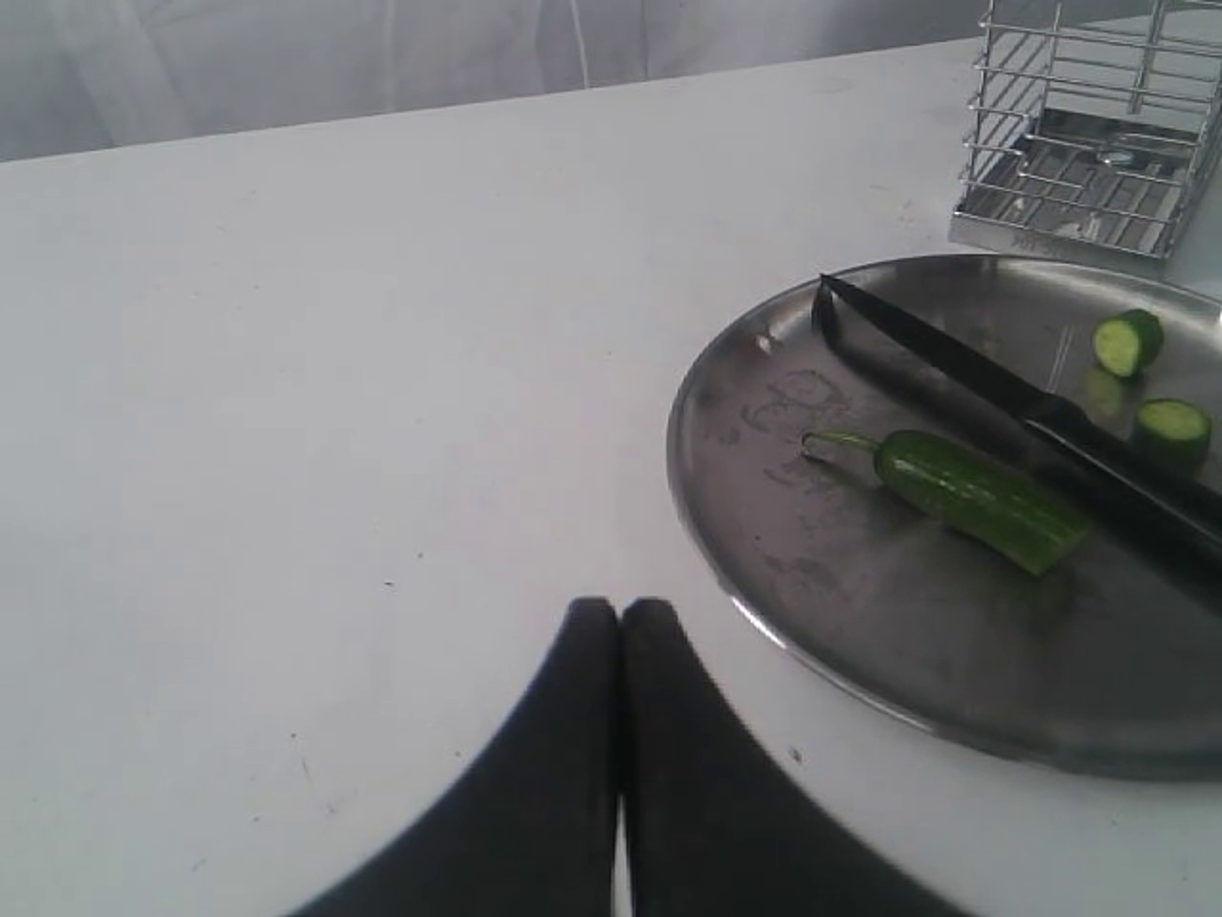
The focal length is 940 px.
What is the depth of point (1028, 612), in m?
0.30
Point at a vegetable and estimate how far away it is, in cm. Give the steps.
Position in the image: (957, 486)
Opposite edges: (854, 434), (1072, 548)
Size in the image = sqrt((1072 - 854)^2 + (548 - 434)^2) = 246 px
Physical size: about 8.7 cm
Distance from the camera = focal length * physical size / size in the image = 940 * 8.7 / 246 = 33.2 cm
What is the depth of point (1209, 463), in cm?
34.2
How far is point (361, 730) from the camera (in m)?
0.28
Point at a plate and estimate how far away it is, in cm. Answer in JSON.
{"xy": [1083, 669], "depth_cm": 28.0}
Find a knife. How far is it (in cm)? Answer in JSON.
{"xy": [1177, 501], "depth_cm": 31.4}
